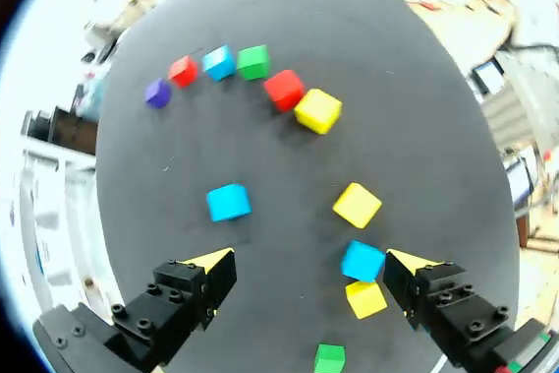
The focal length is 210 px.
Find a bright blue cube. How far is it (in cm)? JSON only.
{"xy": [363, 261], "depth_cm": 17.2}
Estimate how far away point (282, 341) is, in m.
0.195
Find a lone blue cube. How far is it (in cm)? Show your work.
Pixel: (228, 202)
Endpoints: (224, 186), (232, 219)
Size in the image = √((232 − 224)² + (219 − 186)²) = 34 px
Physical size ≈ 3.3 cm
Distance from the camera = focal length × physical size / size in the image = 210 × 3.3 / 34 = 20.4 cm
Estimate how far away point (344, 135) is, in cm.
22.0
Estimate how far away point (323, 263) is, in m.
0.205
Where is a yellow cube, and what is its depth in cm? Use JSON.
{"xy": [365, 298], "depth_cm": 16.9}
